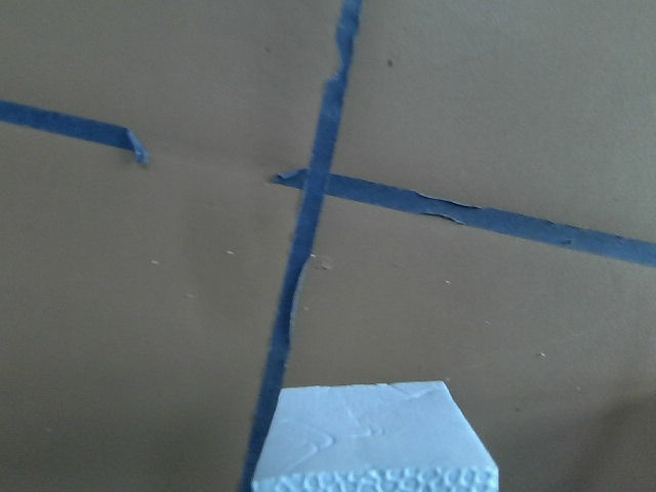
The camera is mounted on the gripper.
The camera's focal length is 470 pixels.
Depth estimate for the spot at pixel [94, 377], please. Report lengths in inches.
8.8 in.
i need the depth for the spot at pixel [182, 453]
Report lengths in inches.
8.8 in, roughly.
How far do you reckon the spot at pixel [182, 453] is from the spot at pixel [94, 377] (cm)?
That's roughly 5.5 cm.
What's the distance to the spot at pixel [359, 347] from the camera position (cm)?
Roughly 21.5 cm.
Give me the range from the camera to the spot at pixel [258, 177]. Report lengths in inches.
About 8.5 in.
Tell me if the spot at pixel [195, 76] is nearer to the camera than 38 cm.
Yes
